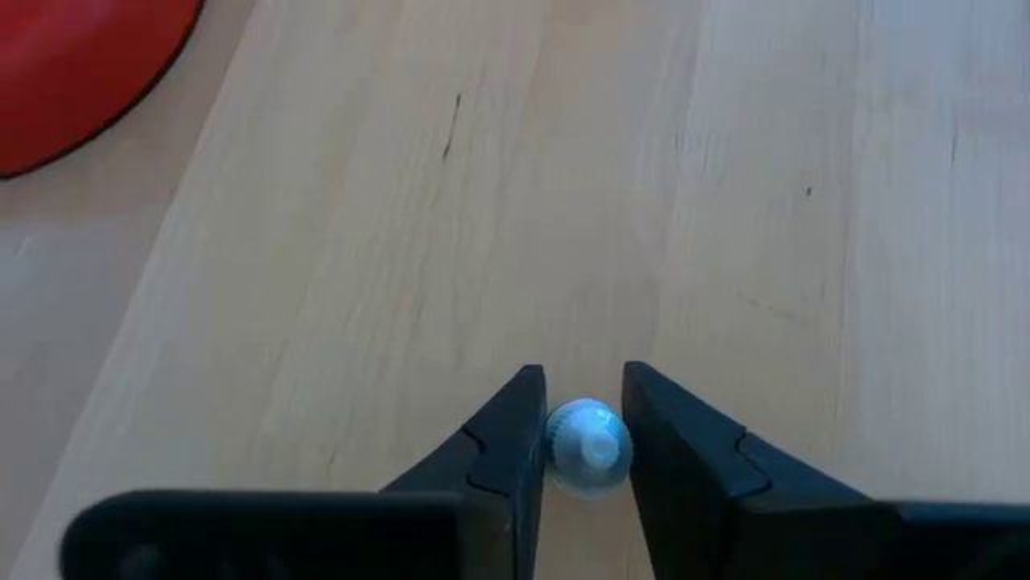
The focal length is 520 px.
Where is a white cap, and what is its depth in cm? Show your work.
Pixel: (588, 447)
Endpoints: (589, 398), (589, 495)
Size in the image = 495 − 398 = 97 px
True size ≈ 1.6 cm
Distance = focal length × true size ÷ size in the image = 520 × 1.6 ÷ 97 = 8.6 cm
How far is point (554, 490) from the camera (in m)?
0.11
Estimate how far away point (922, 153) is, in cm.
14.3
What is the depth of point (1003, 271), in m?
0.13
